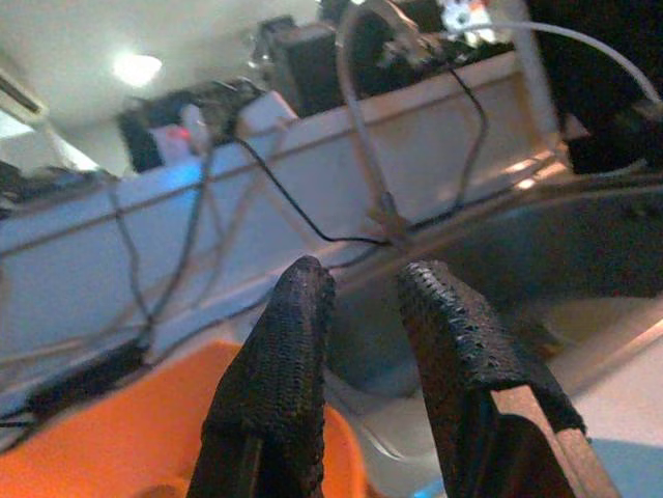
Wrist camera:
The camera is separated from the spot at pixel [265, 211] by 63.0 cm.
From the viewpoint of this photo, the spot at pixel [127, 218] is 55.3 cm away.
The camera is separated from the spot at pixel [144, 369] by 52.1 cm.
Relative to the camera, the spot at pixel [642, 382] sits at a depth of 21.4 cm.
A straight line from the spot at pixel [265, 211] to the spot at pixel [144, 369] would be 27.0 cm long.
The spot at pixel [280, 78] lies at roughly 77.7 cm from the camera.
